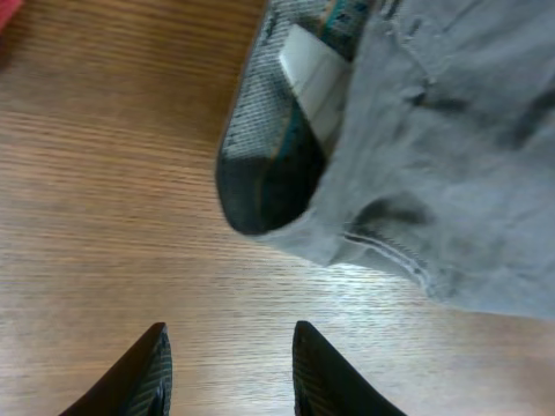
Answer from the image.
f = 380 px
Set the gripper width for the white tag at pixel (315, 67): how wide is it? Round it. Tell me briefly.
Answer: Side to side, the width of the white tag at pixel (315, 67) is about 2 cm.
